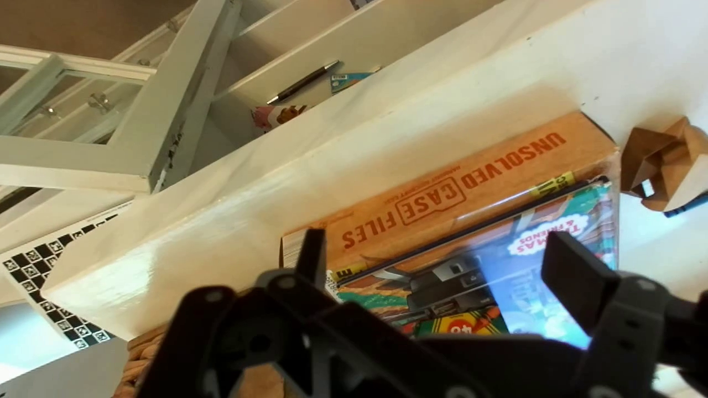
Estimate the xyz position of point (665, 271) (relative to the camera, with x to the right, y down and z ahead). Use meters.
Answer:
(0.344, 0.080, 0.454)

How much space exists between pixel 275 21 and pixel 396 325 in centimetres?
73.8

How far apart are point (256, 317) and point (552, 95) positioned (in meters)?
0.268

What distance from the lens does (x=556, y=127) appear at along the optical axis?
29.4 centimetres

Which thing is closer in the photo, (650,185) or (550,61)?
(550,61)

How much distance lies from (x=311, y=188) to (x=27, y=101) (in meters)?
0.427

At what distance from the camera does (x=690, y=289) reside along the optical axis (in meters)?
0.482

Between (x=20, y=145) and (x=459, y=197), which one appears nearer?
(x=459, y=197)

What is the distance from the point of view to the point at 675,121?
33.0 centimetres

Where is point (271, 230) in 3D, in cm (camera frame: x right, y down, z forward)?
(-7.1, 2.5, 33.7)

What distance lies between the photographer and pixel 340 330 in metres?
0.088

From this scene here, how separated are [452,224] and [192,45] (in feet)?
1.974

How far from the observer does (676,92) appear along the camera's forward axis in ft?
1.019

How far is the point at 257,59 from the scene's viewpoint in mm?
907

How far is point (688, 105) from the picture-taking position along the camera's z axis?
1.058ft

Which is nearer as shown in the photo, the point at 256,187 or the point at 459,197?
the point at 459,197

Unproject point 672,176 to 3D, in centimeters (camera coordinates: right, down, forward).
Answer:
(25.8, -2.0, 33.4)

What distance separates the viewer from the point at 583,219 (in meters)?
0.286

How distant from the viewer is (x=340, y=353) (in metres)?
0.087

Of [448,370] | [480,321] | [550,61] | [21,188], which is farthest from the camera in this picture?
[21,188]

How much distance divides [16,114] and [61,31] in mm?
969

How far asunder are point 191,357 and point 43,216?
63.5 cm

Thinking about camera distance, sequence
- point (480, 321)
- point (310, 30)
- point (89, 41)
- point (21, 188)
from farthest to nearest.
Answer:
point (89, 41), point (310, 30), point (21, 188), point (480, 321)
